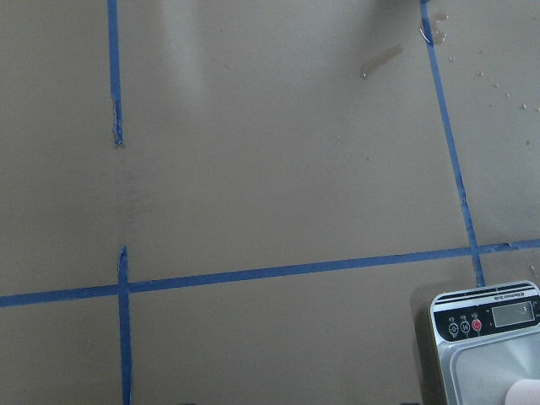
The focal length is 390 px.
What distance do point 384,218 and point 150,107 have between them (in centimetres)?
29.1

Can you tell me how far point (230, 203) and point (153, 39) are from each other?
207 mm

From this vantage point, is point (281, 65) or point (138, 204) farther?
point (281, 65)

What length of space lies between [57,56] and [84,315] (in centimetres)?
27.2

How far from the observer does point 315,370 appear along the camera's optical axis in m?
0.405

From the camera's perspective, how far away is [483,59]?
1.761 feet

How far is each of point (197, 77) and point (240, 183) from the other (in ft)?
0.433

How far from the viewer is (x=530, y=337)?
426mm

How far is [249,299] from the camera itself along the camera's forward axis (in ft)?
1.332

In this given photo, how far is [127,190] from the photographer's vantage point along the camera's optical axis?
0.403 metres

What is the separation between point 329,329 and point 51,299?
277mm

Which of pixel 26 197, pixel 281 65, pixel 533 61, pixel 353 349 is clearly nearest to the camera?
pixel 26 197

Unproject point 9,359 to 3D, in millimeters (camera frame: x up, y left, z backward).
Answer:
(-139, 235, -351)

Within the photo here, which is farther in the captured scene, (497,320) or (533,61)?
(533,61)

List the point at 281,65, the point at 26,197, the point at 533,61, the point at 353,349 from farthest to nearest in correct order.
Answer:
the point at 533,61
the point at 281,65
the point at 353,349
the point at 26,197

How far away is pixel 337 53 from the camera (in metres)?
0.490

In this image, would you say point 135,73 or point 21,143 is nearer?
point 21,143

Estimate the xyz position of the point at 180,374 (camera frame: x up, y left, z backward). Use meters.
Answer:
(-0.163, 0.087, -0.378)

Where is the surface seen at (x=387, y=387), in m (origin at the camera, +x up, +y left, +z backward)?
(-0.195, -0.125, -0.417)

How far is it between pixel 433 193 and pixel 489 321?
0.157m

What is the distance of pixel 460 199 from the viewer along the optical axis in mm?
484

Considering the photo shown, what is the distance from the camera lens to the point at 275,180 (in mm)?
439

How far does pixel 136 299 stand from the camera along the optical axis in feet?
1.258
